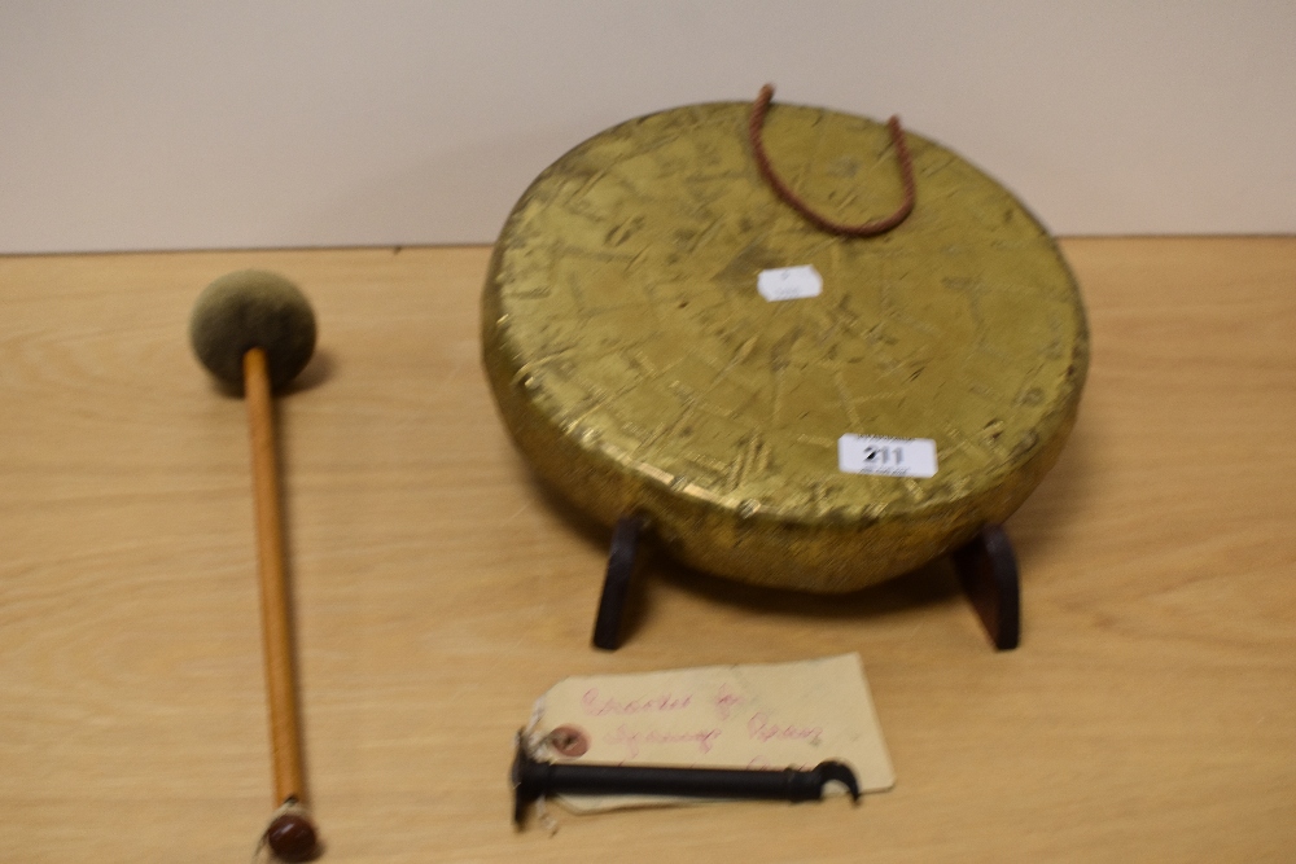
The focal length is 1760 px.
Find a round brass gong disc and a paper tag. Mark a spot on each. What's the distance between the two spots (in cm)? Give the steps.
Round brass gong disc: at (793, 373), depth: about 65.5 cm
Paper tag: at (714, 722), depth: about 64.5 cm
Gap in the image plane: about 13.1 cm
Depth gap = 65.5 - 64.5 = 1.0 cm
Total distance = sqrt(gap in the image plane^2 + depth gap^2) = sqrt(13.1^2 + 1.0^2) = 13.1 cm
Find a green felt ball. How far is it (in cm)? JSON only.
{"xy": [253, 325], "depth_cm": 70.9}
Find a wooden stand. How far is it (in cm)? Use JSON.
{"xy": [971, 566], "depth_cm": 68.3}
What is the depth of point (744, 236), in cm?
70.3
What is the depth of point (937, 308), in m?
0.682
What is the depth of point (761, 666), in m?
0.663
